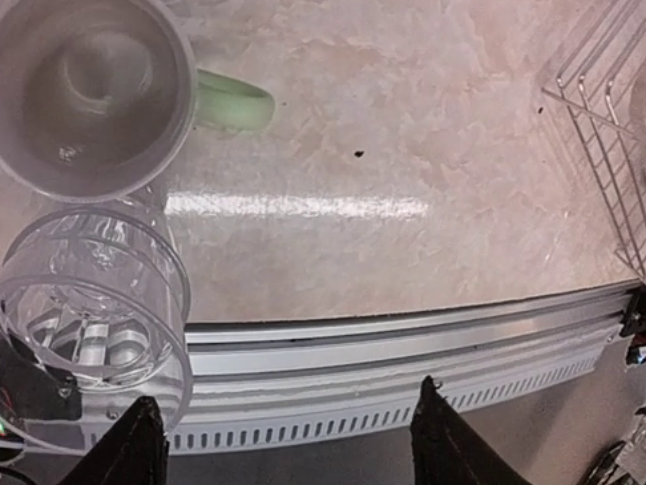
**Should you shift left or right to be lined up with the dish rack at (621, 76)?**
It's right for the dish rack at (621, 76).

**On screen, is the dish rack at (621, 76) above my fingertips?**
Yes.

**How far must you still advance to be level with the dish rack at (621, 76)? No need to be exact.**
Approximately 11 in.

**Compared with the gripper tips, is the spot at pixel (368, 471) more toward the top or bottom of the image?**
The spot at pixel (368, 471) is nearer the bottom of the image than the gripper tips.

